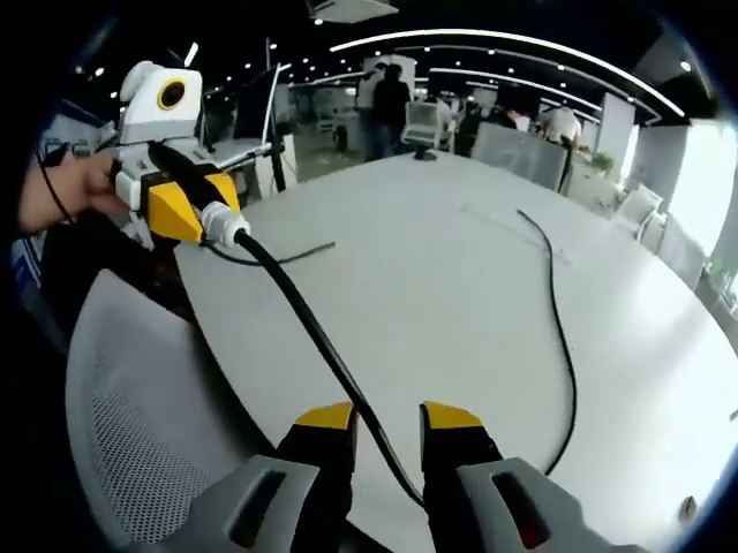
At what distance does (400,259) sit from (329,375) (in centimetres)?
22.5

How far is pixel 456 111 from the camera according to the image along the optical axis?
2.692 m

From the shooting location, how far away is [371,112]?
2.789m

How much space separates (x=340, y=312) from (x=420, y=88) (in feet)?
11.816

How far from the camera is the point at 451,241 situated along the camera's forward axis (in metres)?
0.450

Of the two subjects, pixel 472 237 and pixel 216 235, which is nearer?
pixel 216 235

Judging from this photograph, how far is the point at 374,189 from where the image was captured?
63.4 cm

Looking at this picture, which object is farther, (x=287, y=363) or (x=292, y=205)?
(x=292, y=205)

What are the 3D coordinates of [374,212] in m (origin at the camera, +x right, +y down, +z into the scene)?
(-0.013, -0.165, 0.528)

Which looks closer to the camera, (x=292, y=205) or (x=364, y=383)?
(x=364, y=383)

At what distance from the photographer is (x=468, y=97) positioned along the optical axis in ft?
8.225

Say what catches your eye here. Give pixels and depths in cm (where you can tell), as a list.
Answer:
- gland (221, 220): 10.2 cm
- cable (310, 330)
- mesh chair (127, 438)

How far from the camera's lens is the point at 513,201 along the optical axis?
64.4cm

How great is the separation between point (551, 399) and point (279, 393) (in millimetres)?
315

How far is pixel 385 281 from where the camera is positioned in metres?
0.362

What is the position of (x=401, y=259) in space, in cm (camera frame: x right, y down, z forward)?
(3.6, -4.4, 40.1)

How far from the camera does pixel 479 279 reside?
371 millimetres

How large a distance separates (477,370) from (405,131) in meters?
3.079
